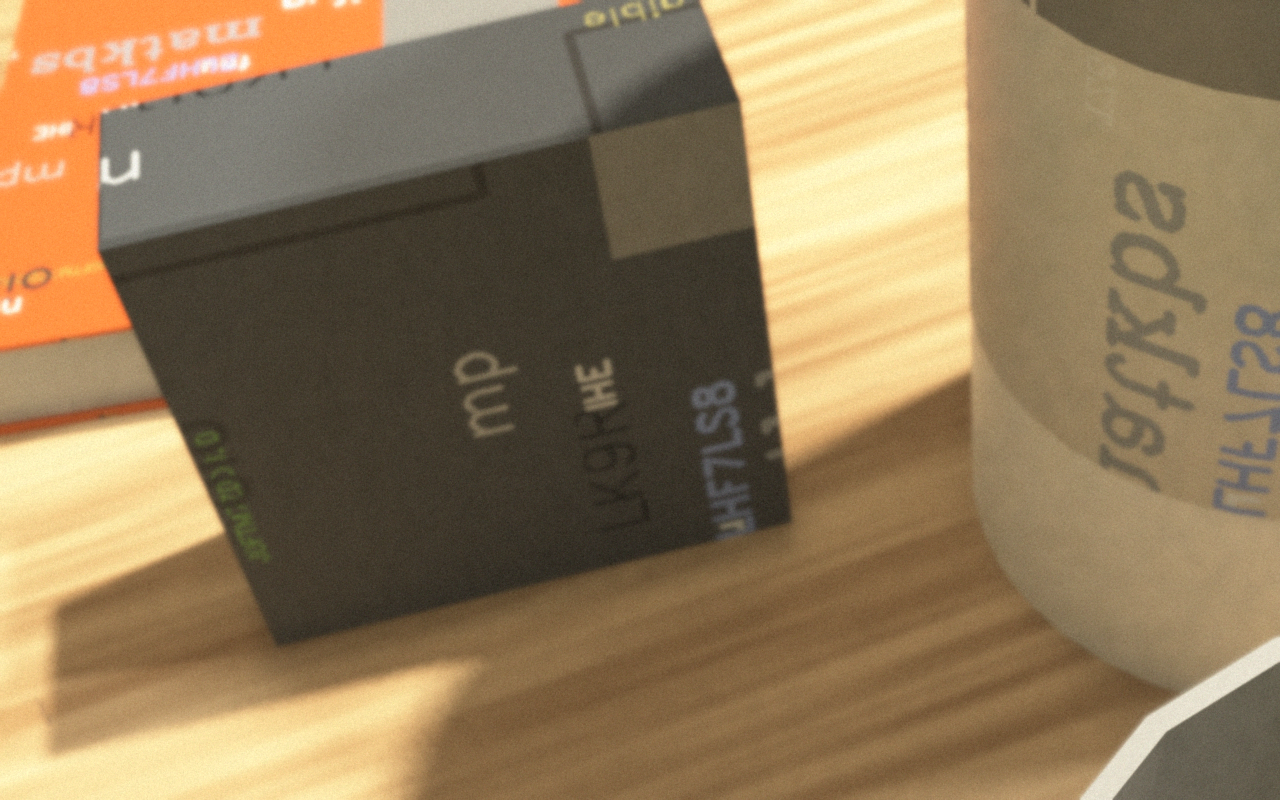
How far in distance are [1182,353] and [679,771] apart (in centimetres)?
9.4

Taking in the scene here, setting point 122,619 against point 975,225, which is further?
point 122,619

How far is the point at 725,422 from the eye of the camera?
0.905 feet

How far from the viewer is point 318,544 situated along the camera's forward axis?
0.909ft

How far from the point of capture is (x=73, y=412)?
33.4 centimetres

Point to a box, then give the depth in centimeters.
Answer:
(456, 308), 25.1 centimeters

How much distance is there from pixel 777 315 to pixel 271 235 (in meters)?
0.116

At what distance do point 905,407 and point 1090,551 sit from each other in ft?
0.194

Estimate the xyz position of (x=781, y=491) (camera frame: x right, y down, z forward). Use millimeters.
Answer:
(22, 14, 289)

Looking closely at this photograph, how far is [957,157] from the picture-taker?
0.351 meters

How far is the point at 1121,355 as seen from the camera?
226mm

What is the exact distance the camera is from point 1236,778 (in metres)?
0.173

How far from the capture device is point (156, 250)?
0.770 ft

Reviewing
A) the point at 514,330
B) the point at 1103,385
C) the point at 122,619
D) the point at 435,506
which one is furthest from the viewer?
the point at 122,619

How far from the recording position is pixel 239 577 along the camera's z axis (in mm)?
303

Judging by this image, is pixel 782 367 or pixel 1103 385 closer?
pixel 1103 385

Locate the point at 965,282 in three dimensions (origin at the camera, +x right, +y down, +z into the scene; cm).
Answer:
(5.6, -2.0, 32.8)

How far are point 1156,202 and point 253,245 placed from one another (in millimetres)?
109
